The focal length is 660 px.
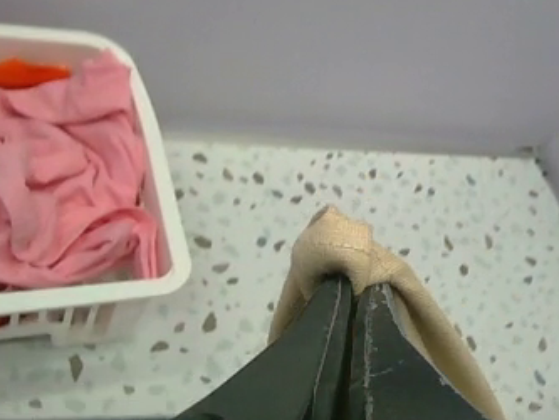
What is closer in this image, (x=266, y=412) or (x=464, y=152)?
(x=266, y=412)

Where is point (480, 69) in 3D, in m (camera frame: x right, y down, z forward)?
(0.295, -0.206, 0.921)

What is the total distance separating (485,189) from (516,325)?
242 millimetres

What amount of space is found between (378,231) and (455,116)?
255 mm

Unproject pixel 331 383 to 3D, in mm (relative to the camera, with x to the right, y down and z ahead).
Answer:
(7, 23, 88)

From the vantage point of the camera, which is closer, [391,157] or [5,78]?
[5,78]

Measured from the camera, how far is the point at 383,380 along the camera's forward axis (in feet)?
0.281

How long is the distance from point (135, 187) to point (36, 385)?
0.197 meters

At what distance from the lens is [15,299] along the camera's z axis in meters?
0.525

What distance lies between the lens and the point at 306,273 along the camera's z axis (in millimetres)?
141

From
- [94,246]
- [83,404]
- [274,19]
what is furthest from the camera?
[274,19]

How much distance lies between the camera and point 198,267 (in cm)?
76.2

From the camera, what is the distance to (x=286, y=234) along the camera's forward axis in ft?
2.715

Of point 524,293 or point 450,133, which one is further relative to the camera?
point 450,133

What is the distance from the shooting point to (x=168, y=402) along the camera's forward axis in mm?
663

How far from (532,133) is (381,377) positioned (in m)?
1.104

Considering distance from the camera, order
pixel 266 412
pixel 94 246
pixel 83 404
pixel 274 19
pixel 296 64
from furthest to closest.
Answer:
1. pixel 296 64
2. pixel 274 19
3. pixel 83 404
4. pixel 94 246
5. pixel 266 412

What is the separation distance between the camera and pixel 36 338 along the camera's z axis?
66.4 centimetres

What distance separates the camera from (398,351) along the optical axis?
0.096 metres

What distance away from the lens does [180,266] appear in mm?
583

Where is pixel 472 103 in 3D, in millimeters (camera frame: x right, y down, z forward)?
(300, -166, 983)

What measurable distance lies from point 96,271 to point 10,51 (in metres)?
0.258

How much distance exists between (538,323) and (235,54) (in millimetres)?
539
